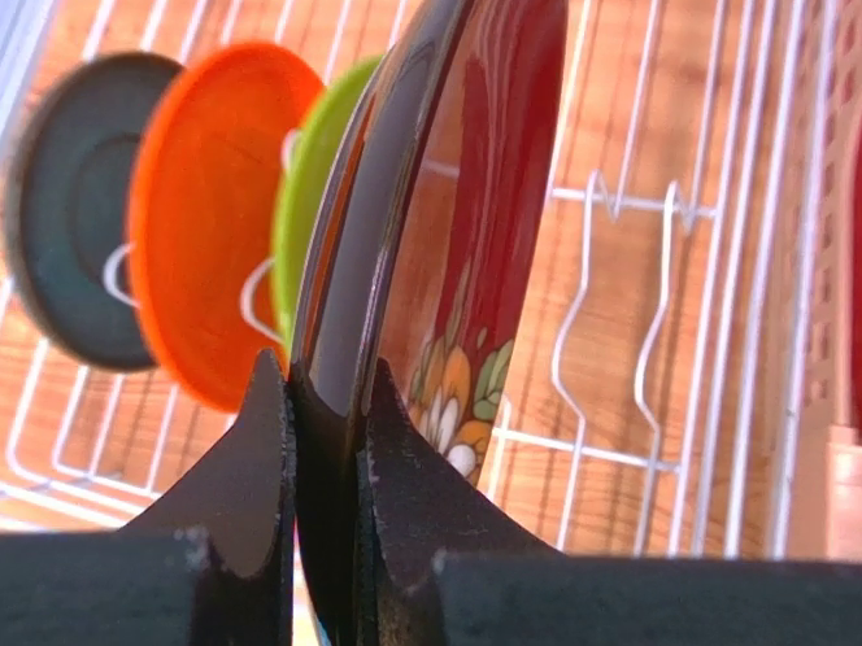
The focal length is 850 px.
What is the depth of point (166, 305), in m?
0.30
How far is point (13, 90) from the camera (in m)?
0.49
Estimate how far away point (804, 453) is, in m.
0.30
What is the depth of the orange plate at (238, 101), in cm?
31.4
